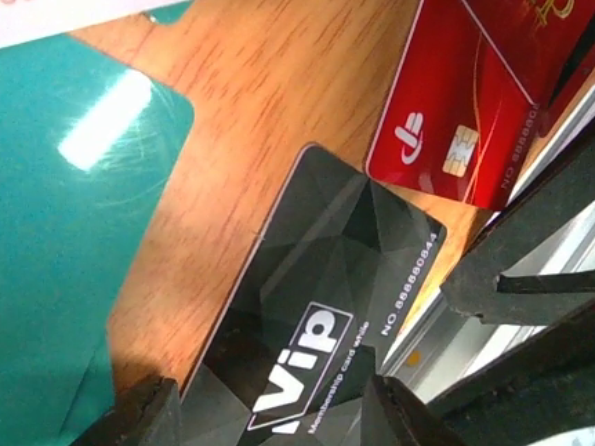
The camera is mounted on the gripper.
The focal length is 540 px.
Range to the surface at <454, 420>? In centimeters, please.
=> 9.2 centimeters
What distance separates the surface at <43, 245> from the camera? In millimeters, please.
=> 71 millimeters
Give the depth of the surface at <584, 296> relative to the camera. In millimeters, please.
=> 135 millimeters
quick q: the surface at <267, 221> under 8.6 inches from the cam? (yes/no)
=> Yes
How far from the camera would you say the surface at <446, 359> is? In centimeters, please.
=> 16.8 centimeters
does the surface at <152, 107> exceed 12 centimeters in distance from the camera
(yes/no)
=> No
